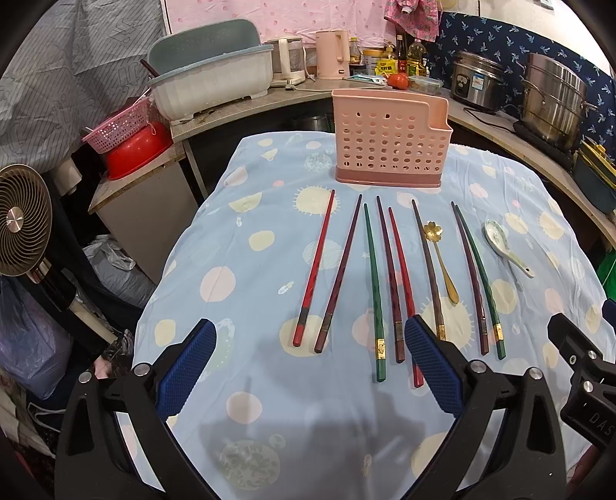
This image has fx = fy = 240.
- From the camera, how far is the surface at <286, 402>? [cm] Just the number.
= 17.1
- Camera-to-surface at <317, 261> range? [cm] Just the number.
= 27.3
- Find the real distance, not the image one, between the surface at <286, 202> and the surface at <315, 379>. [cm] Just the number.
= 24.5
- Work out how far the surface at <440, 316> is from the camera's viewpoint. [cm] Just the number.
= 21.0
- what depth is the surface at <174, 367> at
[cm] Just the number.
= 6.9
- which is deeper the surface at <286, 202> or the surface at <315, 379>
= surface at <286, 202>
